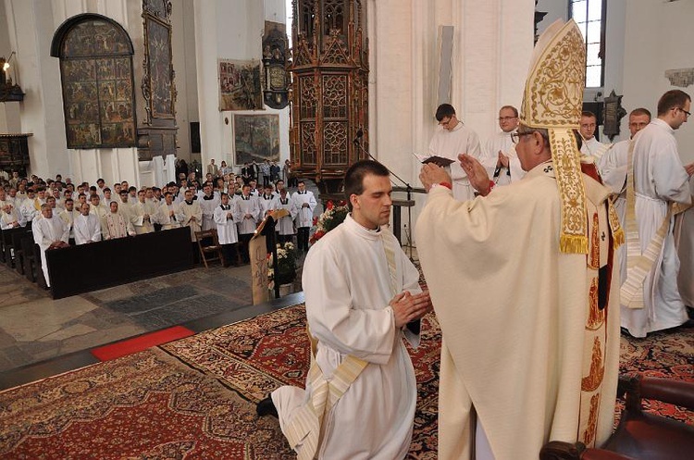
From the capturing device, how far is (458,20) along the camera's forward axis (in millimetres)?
9156

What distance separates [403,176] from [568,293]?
7.83 meters

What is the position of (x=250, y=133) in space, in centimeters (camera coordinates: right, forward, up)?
(-412, 2342, 410)

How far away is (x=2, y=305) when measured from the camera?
880 centimetres

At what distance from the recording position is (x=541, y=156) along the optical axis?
2.25m

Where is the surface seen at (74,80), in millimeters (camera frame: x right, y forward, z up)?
(-7451, 15039, 4099)

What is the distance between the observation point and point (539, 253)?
6.79ft

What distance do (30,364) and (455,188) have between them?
579 centimetres

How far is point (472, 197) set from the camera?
26.6 feet

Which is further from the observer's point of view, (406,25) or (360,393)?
(406,25)

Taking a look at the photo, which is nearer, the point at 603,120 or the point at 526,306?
the point at 526,306

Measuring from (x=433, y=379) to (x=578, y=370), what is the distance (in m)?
2.60

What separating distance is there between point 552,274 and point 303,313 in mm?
4560

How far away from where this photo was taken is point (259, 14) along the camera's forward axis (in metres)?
23.5

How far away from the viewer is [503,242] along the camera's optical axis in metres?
2.09

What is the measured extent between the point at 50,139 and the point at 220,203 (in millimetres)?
8372

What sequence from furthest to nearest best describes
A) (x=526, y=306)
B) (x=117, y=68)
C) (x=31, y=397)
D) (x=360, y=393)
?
(x=117, y=68) → (x=31, y=397) → (x=360, y=393) → (x=526, y=306)

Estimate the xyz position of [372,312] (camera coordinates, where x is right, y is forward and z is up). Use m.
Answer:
(0.13, 2.90, -0.43)

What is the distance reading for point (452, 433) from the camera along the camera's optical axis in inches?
90.7

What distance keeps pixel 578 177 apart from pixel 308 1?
7588 mm

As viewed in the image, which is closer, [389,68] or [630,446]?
[630,446]

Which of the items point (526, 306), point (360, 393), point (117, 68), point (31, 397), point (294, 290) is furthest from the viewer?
point (117, 68)

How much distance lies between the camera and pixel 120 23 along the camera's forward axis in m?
14.7
